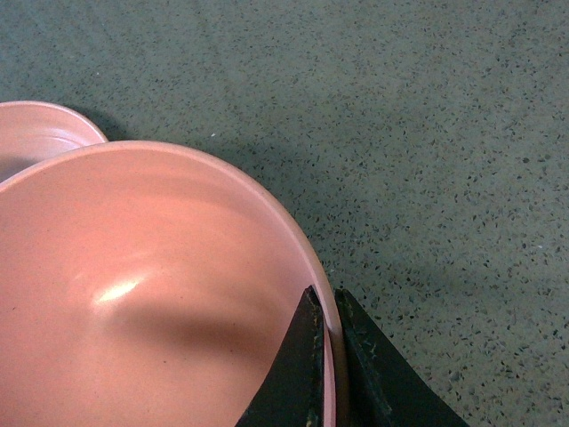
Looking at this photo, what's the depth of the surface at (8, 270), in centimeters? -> About 12.1 centimeters.
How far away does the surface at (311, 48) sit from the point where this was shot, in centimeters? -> About 24.8 centimeters.
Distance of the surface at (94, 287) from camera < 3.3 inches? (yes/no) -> No.
